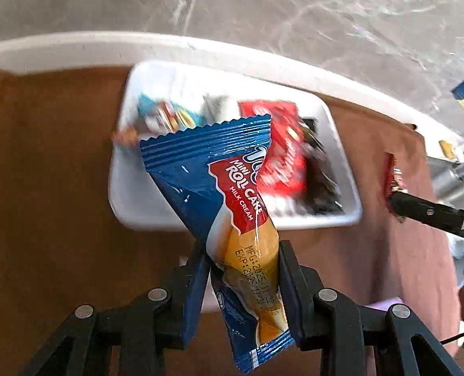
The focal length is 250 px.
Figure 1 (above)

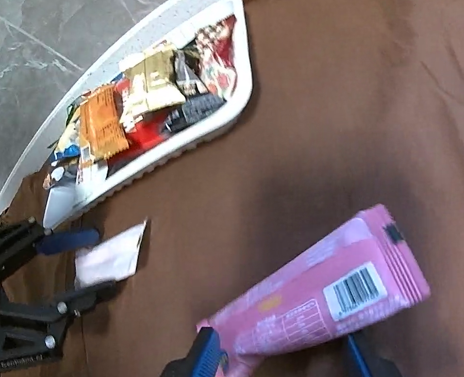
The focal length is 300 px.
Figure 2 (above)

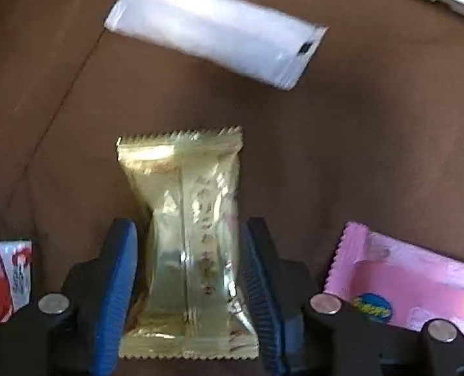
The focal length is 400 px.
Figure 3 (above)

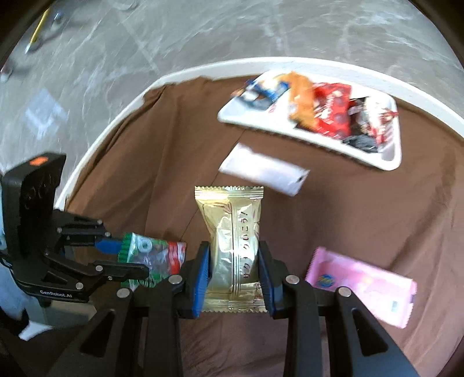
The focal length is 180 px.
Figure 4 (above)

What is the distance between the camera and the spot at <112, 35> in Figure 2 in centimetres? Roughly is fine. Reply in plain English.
Seen from the camera, the spot at <112, 35> in Figure 2 lies at a depth of 32 centimeters.
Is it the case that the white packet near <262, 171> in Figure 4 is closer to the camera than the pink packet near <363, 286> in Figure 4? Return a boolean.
False
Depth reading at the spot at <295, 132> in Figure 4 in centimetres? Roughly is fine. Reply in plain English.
The distance between the lens and the spot at <295, 132> in Figure 4 is 20 centimeters.
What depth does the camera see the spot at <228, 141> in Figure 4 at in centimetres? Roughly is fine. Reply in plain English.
In camera coordinates, the spot at <228, 141> in Figure 4 has a depth of 27 centimeters.
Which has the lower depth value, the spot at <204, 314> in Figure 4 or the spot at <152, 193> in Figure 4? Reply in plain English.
Looking at the spot at <204, 314> in Figure 4 and the spot at <152, 193> in Figure 4, what sits nearer the lens is the spot at <204, 314> in Figure 4.
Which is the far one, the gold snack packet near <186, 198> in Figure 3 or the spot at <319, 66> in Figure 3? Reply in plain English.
Between the gold snack packet near <186, 198> in Figure 3 and the spot at <319, 66> in Figure 3, the one lying at greater depth is the spot at <319, 66> in Figure 3.
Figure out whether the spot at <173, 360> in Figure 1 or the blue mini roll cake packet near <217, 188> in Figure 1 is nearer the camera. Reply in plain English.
Looking at the blue mini roll cake packet near <217, 188> in Figure 1 and the spot at <173, 360> in Figure 1, the camera sits closer to the blue mini roll cake packet near <217, 188> in Figure 1.
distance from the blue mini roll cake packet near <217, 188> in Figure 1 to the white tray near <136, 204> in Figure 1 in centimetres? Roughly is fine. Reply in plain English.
Measured point to point, the blue mini roll cake packet near <217, 188> in Figure 1 and the white tray near <136, 204> in Figure 1 are 13 centimeters apart.
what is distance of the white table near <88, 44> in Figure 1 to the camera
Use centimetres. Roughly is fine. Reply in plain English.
Looking through the camera, the white table near <88, 44> in Figure 1 is about 21 centimeters away.
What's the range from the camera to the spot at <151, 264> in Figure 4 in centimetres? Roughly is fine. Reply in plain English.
The spot at <151, 264> in Figure 4 lies at roughly 16 centimeters from the camera.
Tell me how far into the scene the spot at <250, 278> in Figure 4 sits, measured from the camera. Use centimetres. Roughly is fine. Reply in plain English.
From where the picture was taken, the spot at <250, 278> in Figure 4 is about 10 centimeters away.
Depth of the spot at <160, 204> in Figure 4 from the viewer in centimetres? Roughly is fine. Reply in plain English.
The spot at <160, 204> in Figure 4 is at a depth of 25 centimeters.
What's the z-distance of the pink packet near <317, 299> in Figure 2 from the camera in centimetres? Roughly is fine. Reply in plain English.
Looking through the camera, the pink packet near <317, 299> in Figure 2 is about 10 centimeters away.
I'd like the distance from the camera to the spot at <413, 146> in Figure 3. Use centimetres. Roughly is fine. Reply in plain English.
Looking through the camera, the spot at <413, 146> in Figure 3 is about 16 centimeters away.
